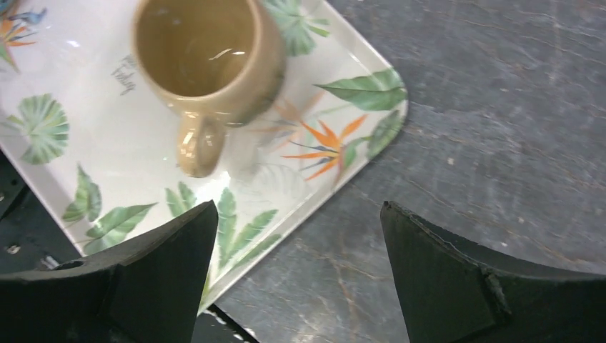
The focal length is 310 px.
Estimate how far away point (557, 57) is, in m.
0.255
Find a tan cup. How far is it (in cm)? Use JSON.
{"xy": [209, 53], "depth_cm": 25.8}
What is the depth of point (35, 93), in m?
0.303
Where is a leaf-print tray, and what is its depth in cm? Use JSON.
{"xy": [89, 126], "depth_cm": 29.3}
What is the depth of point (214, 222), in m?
0.147
